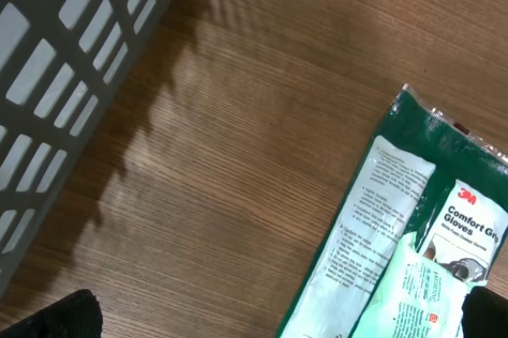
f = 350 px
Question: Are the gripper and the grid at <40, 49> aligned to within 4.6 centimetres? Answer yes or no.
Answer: no

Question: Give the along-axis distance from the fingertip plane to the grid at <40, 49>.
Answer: 0.073 metres

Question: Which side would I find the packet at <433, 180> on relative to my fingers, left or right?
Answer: right

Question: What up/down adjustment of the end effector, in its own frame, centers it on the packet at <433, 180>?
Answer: 0.042 metres down

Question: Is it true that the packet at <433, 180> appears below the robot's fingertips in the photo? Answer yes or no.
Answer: no

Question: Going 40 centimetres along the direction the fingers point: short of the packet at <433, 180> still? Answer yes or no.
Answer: no

